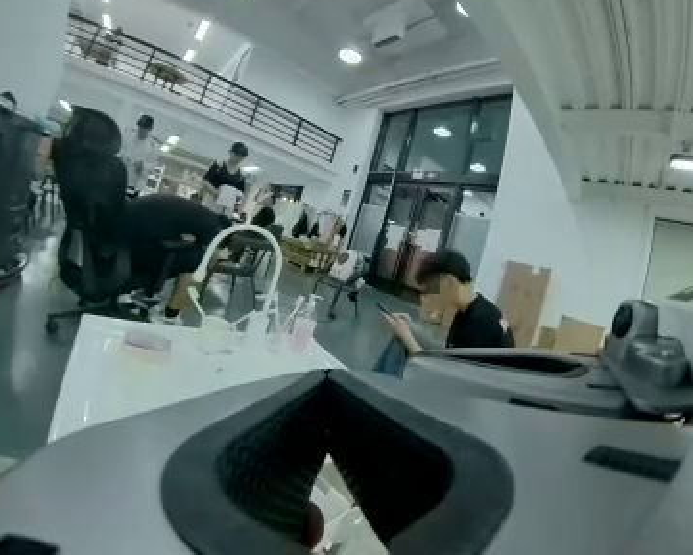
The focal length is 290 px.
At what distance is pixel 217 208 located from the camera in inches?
87.78

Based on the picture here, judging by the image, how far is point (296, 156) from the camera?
650.0cm

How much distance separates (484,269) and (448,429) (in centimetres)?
493.4

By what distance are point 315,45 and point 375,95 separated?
186.7cm

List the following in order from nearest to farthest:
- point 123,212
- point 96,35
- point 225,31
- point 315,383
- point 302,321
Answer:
point 315,383, point 302,321, point 123,212, point 96,35, point 225,31

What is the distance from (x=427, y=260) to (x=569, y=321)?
354.9 cm

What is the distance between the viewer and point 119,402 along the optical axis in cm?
41.8

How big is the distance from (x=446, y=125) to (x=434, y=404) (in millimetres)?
6728

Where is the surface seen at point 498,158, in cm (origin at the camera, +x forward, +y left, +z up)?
(483.5, -287.7, 212.8)

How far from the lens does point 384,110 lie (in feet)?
21.089

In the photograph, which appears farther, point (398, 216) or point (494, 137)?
point (398, 216)

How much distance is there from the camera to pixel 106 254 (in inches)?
39.91

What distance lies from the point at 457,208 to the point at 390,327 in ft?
15.156

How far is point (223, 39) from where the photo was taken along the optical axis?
4.803 m

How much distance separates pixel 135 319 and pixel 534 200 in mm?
5054

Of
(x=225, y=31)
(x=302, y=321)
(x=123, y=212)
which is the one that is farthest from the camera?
(x=225, y=31)

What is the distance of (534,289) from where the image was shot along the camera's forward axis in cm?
380.3

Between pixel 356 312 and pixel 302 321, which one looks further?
pixel 356 312

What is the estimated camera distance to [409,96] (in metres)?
5.675

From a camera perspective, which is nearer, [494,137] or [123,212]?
[123,212]

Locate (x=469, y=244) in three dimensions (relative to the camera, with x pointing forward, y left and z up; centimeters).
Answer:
(510.2, -223.9, 55.0)

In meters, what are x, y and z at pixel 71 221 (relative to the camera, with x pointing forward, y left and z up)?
(0.948, 1.205, 0.201)

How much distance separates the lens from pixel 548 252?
387.2cm
